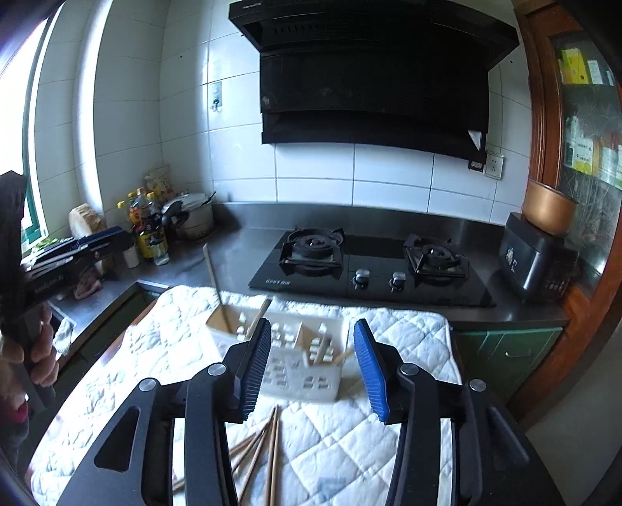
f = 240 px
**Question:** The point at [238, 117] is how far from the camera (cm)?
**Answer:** 87

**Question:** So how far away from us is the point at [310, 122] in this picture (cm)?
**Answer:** 79

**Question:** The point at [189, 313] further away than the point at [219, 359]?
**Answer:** Yes

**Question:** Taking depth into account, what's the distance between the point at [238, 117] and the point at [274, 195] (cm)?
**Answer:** 40

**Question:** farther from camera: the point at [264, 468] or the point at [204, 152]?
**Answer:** point at [204, 152]

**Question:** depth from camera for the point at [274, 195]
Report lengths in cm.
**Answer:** 103

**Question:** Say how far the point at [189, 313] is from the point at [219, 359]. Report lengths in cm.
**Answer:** 18

